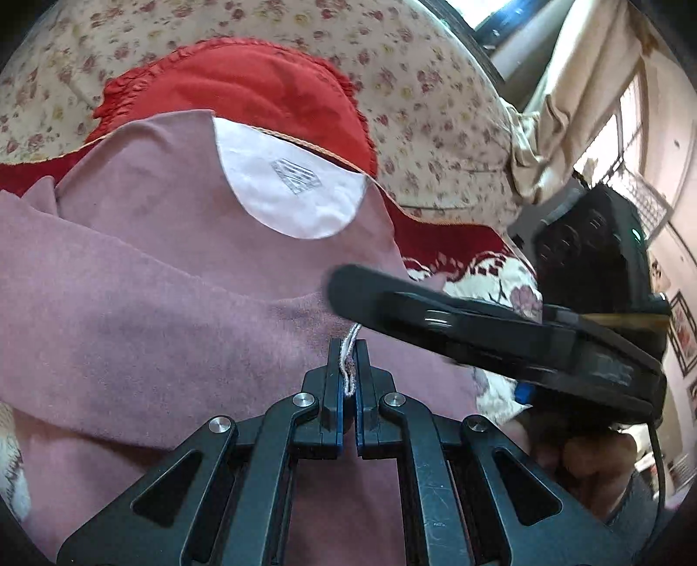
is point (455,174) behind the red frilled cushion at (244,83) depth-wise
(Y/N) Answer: Y
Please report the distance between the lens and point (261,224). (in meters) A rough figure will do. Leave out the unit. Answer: 0.21
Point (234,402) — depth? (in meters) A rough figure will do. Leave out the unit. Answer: 0.12
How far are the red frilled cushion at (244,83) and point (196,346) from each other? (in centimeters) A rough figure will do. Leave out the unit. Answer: 26
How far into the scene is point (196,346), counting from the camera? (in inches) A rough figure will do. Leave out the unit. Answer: 5
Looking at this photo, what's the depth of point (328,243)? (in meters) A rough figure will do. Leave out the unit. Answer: 0.26
